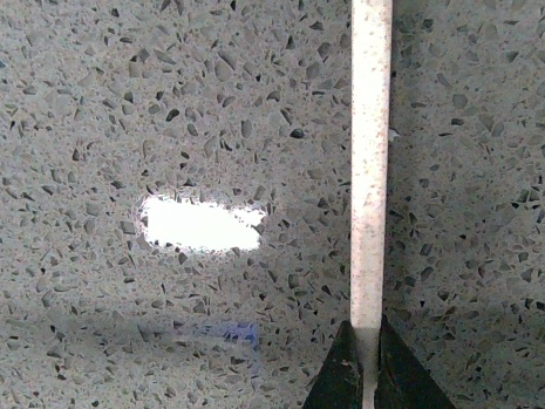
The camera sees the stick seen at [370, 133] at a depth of 9 cm.
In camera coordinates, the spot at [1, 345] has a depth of 11 cm.
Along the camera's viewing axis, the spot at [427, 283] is 10 cm out.
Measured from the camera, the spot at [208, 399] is 11 cm away.
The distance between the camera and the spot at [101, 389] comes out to 11 cm.
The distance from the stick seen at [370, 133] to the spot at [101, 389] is 9 cm.
